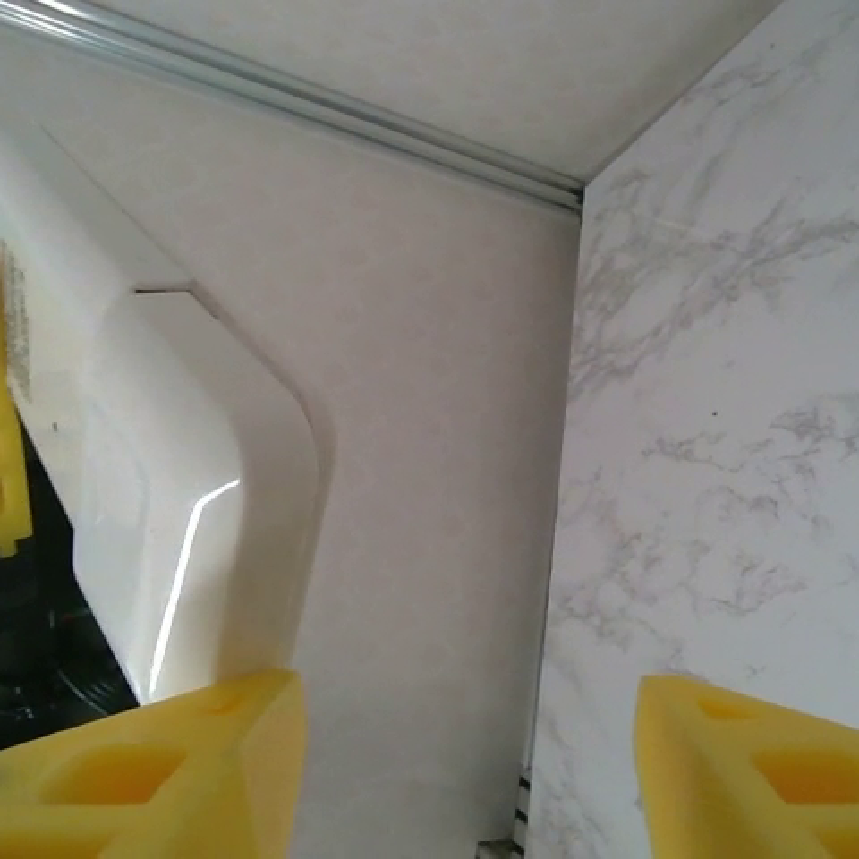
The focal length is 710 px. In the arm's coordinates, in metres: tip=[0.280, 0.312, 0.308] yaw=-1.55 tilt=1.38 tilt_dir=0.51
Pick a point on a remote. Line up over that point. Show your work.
Remote: at (126, 484)
Spot straight below the gripper: (469, 707)
Gap right in the picture ≈ 0.005 m, ignoring height (the point only appears left of the landing spot because of the viewpoint)
Gap up in the picture ≈ 0.020 m
Picture right, in the arm's axes = (cos(yaw), sin(yaw)) = (cos(-1.55), sin(-1.55)) = (0.021, -1.000)
Picture up, in the arm's axes = (-sin(yaw), cos(yaw)) = (1.000, 0.021)
Move = gap right × picture right + gap up × picture up = 0.005 × (0.021, -1.000) + 0.020 × (1.000, 0.021) = (0.020, -0.005) m
Target = tip + move = (0.280, 0.312) + (0.020, -0.005) = (0.300, 0.307) m
Length of the move = √(0.020² + (-0.005)²) = 0.021 m
Already lined up (within 0.02 m)? 0.021 ≥ 0.02, so no
